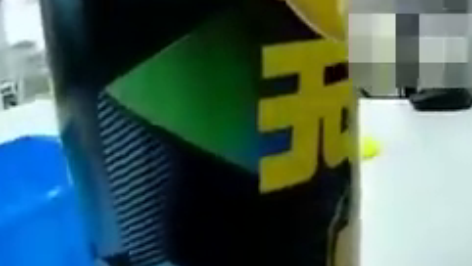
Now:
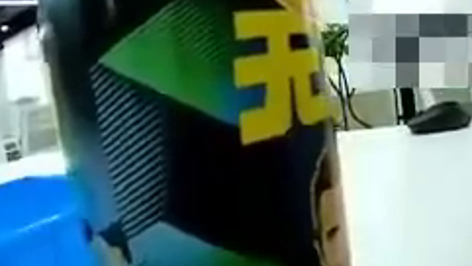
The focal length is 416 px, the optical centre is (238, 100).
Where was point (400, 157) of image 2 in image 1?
[401, 135]
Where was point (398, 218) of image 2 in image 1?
[398, 203]
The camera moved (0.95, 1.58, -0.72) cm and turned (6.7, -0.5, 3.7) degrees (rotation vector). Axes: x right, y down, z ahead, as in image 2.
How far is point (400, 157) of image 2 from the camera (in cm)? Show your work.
In image 1: (401, 135)
Lens distortion: too large to triangulate
Estimated depth ≈ 46.0 cm
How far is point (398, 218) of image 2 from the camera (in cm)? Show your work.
In image 1: (398, 203)
Lens distortion: too large to triangulate
Estimated depth ≈ 29.5 cm
